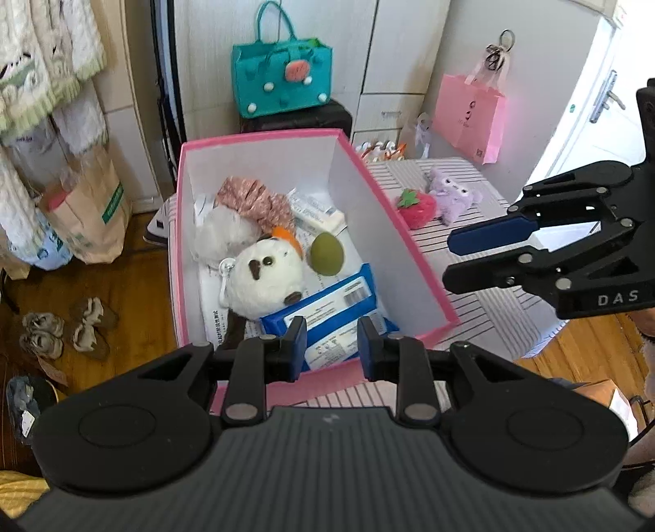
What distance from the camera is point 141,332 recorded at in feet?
2.977

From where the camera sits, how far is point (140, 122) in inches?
35.87

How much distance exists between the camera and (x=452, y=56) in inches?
39.56

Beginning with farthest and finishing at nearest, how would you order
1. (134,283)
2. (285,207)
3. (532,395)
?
(134,283), (285,207), (532,395)

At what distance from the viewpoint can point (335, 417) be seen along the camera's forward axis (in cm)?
5.7

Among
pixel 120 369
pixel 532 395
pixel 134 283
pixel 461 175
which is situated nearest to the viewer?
pixel 532 395

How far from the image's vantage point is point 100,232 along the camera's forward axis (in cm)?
79.3

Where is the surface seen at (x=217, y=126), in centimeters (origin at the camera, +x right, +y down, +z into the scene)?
(-40.1, -45.3, 97.6)

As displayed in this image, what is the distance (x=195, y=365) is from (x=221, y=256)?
0.248 meters

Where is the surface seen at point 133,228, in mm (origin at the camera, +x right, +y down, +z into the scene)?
(-876, -112, 1159)

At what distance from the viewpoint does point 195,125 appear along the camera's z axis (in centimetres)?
93.1

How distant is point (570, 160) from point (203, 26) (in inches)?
50.93

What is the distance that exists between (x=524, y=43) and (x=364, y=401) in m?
1.110

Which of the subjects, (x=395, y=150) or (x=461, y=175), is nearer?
(x=461, y=175)

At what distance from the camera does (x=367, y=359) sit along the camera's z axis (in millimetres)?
106

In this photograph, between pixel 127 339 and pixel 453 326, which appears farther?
pixel 127 339

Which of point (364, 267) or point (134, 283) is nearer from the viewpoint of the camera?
point (364, 267)

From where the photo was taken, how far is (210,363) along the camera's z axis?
0.091 meters

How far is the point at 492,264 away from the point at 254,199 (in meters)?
0.269

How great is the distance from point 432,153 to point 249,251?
122.6cm

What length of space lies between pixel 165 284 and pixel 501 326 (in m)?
1.089

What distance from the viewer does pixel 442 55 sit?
3.455ft

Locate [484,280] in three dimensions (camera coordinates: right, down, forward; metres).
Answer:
(0.079, 0.014, 0.143)
